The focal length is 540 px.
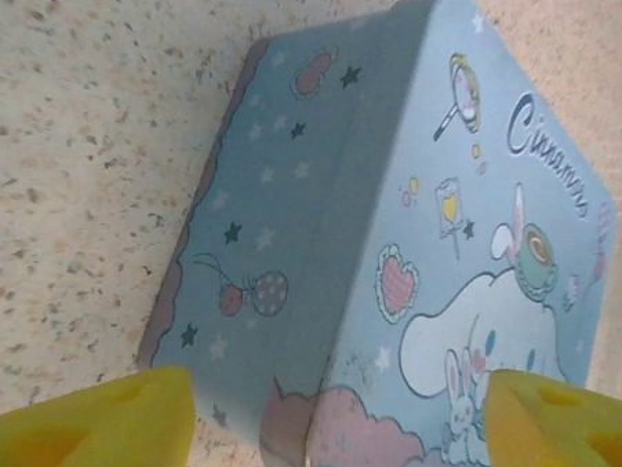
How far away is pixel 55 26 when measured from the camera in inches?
5.37

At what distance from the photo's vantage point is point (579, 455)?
6.3 cm

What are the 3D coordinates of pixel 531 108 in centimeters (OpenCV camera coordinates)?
(7.1, -4.0, 16.7)

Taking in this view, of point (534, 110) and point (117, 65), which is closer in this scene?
point (117, 65)

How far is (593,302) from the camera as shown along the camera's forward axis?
23.2cm

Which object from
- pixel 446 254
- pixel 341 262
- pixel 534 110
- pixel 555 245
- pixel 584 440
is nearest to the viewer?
pixel 584 440

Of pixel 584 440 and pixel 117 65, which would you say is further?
pixel 117 65

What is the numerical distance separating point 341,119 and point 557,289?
118 mm

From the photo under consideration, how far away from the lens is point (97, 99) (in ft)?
0.480

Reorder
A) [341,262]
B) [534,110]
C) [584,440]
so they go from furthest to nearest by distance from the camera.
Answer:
[534,110] > [341,262] > [584,440]

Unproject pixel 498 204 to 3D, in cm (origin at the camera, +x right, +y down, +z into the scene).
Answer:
(5.6, -0.9, 15.8)

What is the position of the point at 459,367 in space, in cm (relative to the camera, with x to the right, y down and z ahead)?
(4.2, 3.8, 15.2)

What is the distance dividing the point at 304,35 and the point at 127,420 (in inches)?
4.86

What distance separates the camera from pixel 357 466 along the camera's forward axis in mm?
123

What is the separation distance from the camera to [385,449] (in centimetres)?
13.0

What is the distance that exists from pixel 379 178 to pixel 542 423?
0.208 feet

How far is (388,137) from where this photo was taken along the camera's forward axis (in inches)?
4.77

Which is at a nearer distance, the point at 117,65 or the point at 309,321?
the point at 309,321

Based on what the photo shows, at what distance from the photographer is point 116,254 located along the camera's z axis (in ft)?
0.510

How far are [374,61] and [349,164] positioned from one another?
0.029 meters

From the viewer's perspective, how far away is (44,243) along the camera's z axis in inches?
5.57

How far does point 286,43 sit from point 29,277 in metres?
0.099

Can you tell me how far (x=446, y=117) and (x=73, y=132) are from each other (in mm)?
98
